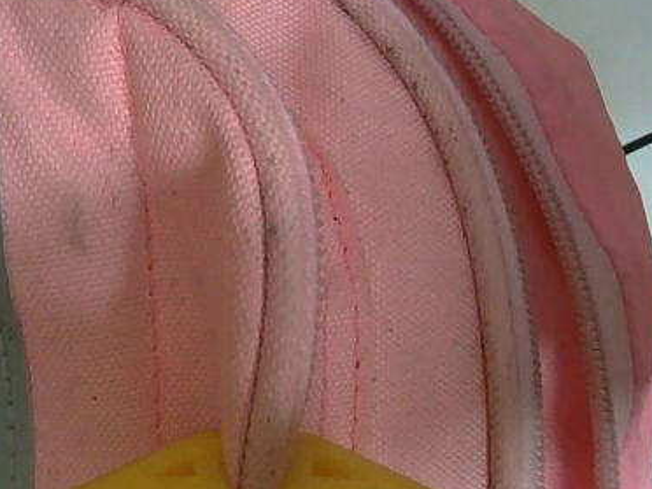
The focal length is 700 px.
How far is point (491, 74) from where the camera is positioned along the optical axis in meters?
0.11

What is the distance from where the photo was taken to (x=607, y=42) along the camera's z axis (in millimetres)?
295

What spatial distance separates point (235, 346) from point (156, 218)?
2.1 cm

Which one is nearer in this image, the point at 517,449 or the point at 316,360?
the point at 316,360

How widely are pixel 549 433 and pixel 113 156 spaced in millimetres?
74

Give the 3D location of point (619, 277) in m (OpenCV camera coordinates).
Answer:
(0.044, 0.005, 0.111)

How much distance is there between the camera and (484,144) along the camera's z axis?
0.11 metres

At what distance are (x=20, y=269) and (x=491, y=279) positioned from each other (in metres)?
0.07

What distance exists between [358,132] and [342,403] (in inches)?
1.53

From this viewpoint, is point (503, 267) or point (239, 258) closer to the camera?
point (239, 258)

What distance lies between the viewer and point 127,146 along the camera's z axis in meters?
0.09

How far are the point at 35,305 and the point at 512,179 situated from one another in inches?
2.86

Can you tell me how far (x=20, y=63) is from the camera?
8.1 cm

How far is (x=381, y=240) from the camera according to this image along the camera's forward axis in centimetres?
10.2

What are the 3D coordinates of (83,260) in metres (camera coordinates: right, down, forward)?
(-0.032, 0.002, 0.088)

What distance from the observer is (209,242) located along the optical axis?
8.5 cm

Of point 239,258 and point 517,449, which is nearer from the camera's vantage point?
point 239,258

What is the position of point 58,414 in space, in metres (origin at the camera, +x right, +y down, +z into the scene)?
(-0.036, 0.023, 0.091)

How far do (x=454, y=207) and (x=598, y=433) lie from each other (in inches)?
1.53

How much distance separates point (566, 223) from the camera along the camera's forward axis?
4.26 inches

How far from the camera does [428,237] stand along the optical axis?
0.10 m
